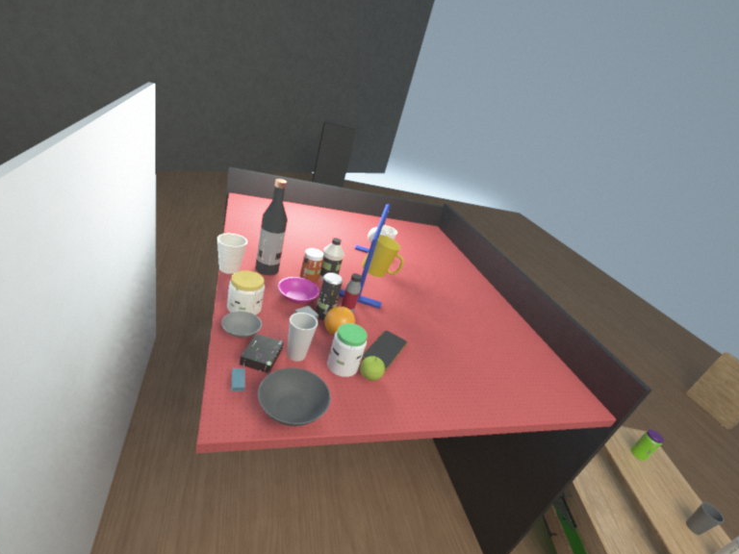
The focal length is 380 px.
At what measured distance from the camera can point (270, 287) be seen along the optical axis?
46.08 inches

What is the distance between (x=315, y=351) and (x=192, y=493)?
92.3 cm

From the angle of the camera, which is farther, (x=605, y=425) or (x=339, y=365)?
(x=605, y=425)

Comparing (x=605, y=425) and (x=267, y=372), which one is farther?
(x=605, y=425)

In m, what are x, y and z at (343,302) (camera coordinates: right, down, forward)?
(-0.081, 0.078, 1.152)

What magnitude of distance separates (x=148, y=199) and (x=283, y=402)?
3.834 feet

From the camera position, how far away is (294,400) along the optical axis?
821 millimetres

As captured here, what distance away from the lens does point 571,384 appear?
115.0 cm

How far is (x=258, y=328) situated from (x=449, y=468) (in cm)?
129.1

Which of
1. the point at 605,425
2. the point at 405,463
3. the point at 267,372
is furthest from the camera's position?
the point at 405,463

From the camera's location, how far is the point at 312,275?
1231 mm

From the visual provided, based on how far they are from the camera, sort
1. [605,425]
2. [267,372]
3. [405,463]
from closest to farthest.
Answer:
[267,372] < [605,425] < [405,463]

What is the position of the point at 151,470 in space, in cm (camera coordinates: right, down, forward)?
(-83.0, 73.8, 145.5)

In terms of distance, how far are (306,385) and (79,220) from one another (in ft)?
2.059

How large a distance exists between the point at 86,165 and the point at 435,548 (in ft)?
5.582

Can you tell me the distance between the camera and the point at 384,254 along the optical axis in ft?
3.877

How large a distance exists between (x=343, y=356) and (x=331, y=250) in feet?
1.459

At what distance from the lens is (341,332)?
2.916ft

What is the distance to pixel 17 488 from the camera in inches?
27.42

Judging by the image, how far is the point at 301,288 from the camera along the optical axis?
1191 millimetres

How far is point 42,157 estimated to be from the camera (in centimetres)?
67.3

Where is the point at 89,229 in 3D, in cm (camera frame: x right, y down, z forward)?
(-67.5, -11.4, 92.4)
